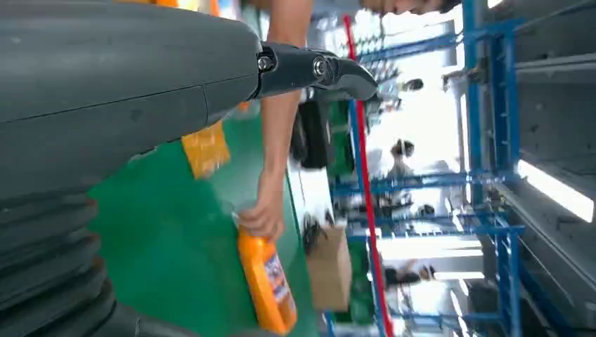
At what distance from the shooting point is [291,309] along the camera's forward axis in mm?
623

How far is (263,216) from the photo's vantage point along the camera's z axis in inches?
21.30

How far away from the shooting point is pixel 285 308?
0.60 meters
